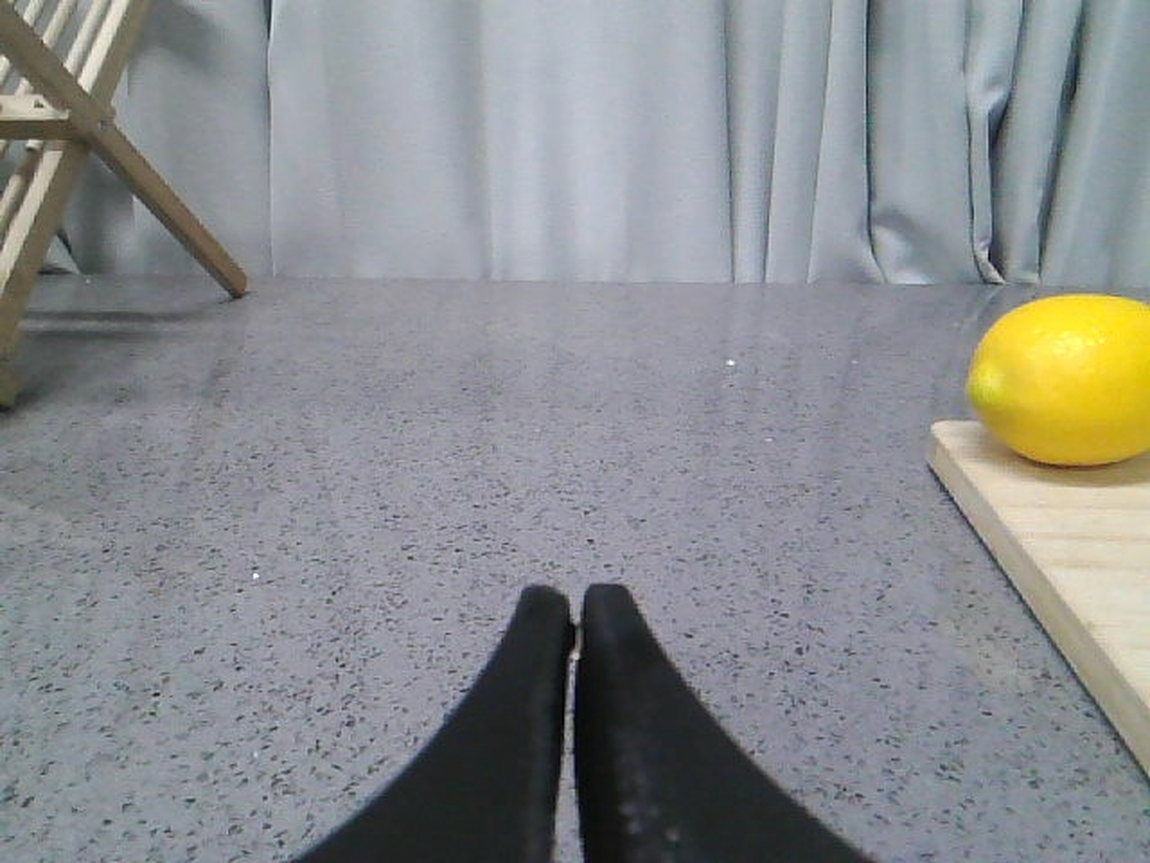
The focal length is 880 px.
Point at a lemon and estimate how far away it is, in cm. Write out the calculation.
Location: (1061, 369)
Edges: (1058, 295), (1058, 464)
Apparent size = 464 - 295 = 169 px
Real size: about 6.4 cm
Depth = focal length * real size / apparent size = 880 * 6.4 / 169 = 33.3 cm
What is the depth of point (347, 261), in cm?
71.0
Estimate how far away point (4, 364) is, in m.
0.453
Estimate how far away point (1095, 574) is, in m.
0.273
